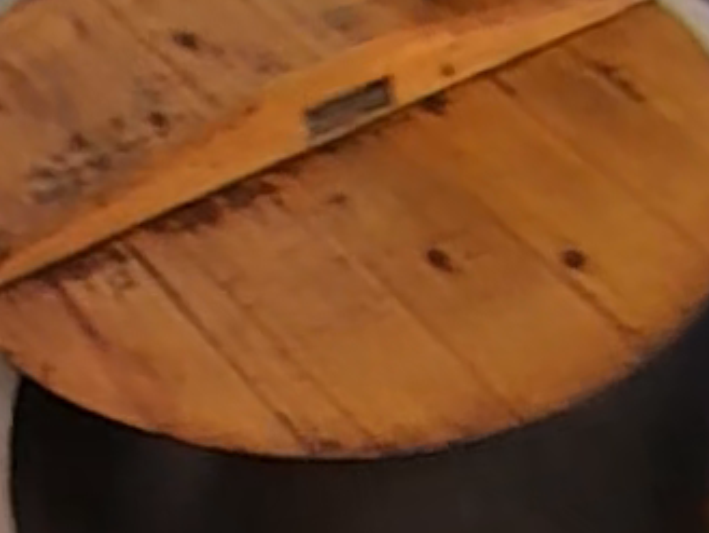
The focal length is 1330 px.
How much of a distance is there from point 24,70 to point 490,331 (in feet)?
1.316

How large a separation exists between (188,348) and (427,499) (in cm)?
19.3

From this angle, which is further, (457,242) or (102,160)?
(102,160)

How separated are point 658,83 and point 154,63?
1.156ft

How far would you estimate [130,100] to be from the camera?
90.7 centimetres

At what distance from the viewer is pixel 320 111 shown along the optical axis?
2.870ft

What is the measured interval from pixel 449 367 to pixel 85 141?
13.03 inches

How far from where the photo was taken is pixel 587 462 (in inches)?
34.54

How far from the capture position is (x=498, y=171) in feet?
2.833

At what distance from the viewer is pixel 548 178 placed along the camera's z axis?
86.0cm

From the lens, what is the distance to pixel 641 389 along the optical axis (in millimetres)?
884

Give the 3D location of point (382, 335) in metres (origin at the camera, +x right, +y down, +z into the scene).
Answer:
(0.016, 0.040, 0.767)

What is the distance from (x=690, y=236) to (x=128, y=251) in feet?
1.177

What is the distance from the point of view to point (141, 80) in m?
0.921

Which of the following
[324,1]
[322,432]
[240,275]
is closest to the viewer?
[322,432]

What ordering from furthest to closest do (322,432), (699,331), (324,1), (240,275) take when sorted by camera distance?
(324,1) → (699,331) → (240,275) → (322,432)

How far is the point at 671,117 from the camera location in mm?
916

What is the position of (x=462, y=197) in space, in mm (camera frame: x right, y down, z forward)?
(68, -43, 844)

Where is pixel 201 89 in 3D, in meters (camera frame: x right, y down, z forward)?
(-0.103, -0.119, 0.908)

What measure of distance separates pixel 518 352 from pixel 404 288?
79 mm

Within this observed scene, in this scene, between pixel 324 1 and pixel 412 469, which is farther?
pixel 324 1

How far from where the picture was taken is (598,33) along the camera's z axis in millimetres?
961

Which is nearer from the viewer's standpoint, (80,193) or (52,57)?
(80,193)
